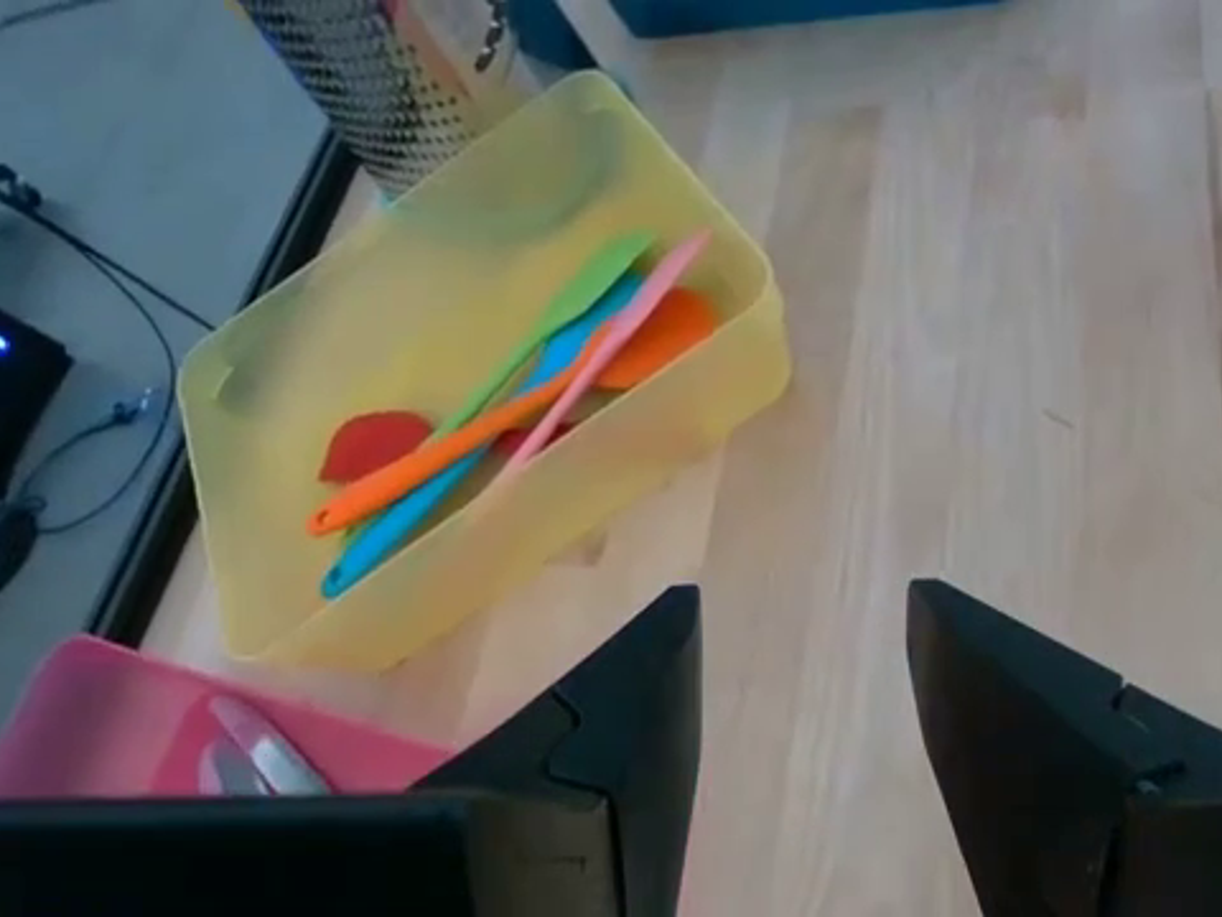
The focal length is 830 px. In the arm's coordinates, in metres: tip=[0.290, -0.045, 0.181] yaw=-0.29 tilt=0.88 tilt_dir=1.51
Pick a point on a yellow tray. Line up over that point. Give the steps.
Yellow tray: at (388, 327)
Spot straight below the gripper: (910, 791)
Gap right in the picture ~ -0.244 m
Gap up in the picture ~ 0.236 m
Picture right, in the arm's axes = (cos(yaw), sin(yaw)) = (cos(-0.29), sin(-0.29)) = (0.958, -0.286)
Picture up, in the arm's axes = (-sin(yaw), cos(yaw)) = (0.286, 0.958)
Move = gap right * picture right + gap up * picture up = -0.244 * (0.958, -0.286) + 0.236 * (0.286, 0.958) = (-0.166, 0.296) m
Target = tip + move = (0.290, -0.045) + (-0.166, 0.296) = (0.124, 0.251) m
Length of the move = sqrt((-0.166)**2 + 0.296**2) = 0.339 m
Lined up before moving (within 0.02 m)? 0.339 >= 0.02, so no
